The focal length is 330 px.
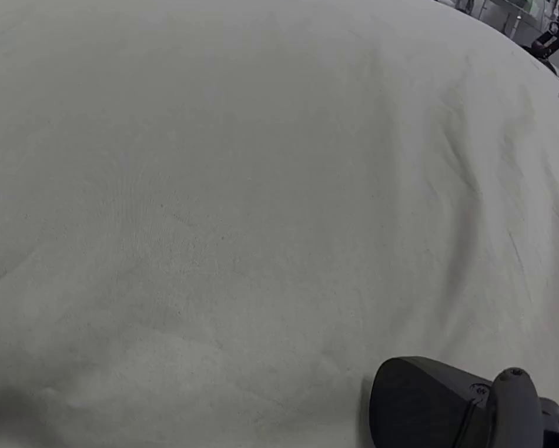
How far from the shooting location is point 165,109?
0.495ft

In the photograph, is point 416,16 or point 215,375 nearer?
point 215,375

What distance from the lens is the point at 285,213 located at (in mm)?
125

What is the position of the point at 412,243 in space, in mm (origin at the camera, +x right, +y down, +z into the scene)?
(54, 8, 131)

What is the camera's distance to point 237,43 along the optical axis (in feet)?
0.73

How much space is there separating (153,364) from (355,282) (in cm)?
7.0

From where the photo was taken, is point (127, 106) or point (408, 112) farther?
point (408, 112)

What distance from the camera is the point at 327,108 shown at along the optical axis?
0.18 m

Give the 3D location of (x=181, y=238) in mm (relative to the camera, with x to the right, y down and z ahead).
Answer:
(-32, 5, 107)

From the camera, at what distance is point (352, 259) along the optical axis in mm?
119

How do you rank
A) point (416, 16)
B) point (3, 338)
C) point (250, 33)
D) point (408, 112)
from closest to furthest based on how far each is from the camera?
1. point (3, 338)
2. point (408, 112)
3. point (250, 33)
4. point (416, 16)

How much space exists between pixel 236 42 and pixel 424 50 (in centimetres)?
21.8

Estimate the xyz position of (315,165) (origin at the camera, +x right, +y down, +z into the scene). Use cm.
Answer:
(1.7, -2.5, 14.7)

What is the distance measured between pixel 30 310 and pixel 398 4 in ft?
2.18

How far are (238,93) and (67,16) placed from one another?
0.22 metres

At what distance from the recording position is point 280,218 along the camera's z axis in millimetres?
122

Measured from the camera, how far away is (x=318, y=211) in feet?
0.42

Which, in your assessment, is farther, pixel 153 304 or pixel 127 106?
pixel 127 106

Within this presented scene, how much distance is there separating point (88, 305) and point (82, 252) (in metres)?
0.02

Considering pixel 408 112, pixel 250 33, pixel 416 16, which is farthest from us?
pixel 416 16

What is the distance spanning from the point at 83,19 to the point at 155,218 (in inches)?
9.68

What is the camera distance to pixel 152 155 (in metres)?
0.13

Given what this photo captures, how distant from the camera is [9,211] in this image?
9.4 cm
